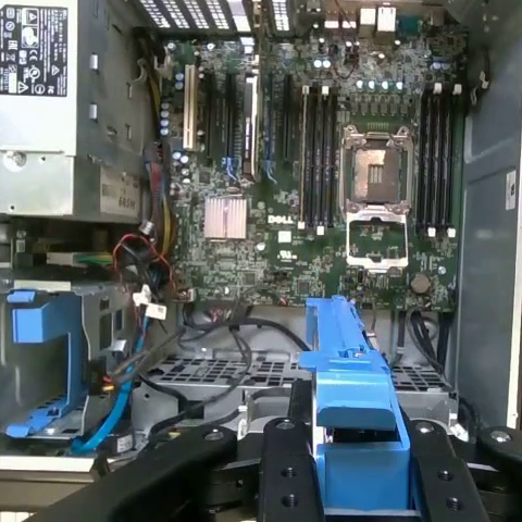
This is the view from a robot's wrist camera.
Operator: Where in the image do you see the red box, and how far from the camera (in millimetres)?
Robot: not in the image
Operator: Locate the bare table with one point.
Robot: not in view
